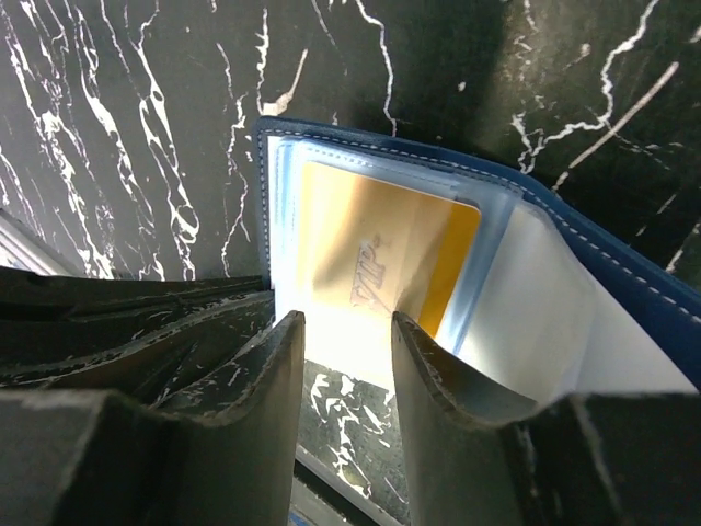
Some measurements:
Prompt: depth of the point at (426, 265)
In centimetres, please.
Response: 13

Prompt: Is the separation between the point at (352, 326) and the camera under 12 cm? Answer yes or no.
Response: no

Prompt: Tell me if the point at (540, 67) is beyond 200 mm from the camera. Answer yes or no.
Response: no

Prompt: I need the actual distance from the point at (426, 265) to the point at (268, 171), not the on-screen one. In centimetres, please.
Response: 6

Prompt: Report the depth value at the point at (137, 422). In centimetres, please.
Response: 4

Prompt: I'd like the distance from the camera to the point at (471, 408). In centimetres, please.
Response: 7

